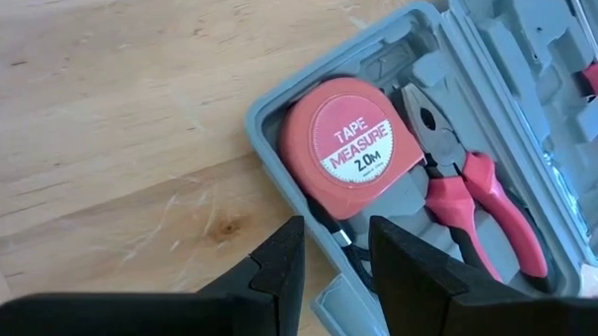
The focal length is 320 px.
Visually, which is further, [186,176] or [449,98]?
[449,98]

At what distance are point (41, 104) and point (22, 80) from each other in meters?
0.01

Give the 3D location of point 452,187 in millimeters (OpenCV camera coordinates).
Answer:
(83, 11, 172)

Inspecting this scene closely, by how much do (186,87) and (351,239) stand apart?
0.11 metres

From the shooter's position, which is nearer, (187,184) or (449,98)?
(187,184)

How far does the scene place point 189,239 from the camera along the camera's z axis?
14.7 cm

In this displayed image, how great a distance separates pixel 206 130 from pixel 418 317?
0.12 metres

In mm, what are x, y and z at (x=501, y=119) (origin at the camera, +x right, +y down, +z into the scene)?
(124, -30, 195)

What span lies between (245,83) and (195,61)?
0.03m

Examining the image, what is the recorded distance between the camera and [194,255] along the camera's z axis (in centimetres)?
14.8

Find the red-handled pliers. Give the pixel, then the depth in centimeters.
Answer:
[472,196], 18.3 centimeters

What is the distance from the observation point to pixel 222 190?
153 mm

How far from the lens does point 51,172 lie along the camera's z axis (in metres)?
0.13

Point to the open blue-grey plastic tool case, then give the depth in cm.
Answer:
(413,52), 17.9 cm

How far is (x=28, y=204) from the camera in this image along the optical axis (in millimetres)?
128

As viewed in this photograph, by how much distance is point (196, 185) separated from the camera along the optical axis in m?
0.15

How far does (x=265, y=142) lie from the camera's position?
0.464 feet

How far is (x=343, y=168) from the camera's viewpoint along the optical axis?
145mm
